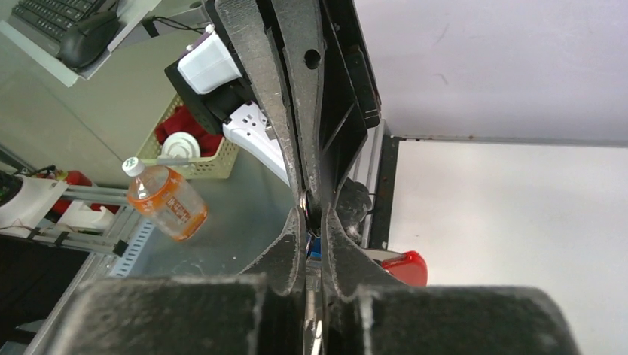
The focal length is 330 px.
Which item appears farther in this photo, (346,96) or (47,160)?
(47,160)

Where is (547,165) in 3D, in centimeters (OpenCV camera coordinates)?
(44.9, -2.4, 61.1)

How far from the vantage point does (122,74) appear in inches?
44.21

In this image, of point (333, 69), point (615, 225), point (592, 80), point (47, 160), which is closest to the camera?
point (333, 69)

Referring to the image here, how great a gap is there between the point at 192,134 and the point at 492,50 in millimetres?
666

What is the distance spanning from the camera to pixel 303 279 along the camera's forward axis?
0.074 m

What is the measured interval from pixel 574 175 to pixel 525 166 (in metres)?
0.080

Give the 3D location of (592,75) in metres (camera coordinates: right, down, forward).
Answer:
(0.496, -0.182, 0.566)

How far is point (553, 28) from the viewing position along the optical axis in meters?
0.522

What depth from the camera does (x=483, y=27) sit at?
54.8 cm

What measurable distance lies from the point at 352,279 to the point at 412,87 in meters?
0.672

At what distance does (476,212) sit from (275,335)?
62.6cm

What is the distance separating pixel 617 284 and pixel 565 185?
0.597 feet

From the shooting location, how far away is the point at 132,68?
1085 mm

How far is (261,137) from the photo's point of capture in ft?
1.608

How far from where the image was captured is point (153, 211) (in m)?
0.573

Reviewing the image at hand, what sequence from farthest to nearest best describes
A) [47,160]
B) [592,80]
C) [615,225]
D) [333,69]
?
1. [47,160]
2. [592,80]
3. [615,225]
4. [333,69]

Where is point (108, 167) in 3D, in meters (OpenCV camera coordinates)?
(-1.045, -0.052, 1.647)

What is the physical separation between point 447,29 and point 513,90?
19.1 cm

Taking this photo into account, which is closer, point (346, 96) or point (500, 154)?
point (346, 96)

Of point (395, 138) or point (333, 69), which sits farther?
point (395, 138)

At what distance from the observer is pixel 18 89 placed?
1326 millimetres

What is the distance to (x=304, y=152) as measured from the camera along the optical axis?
15.2 cm
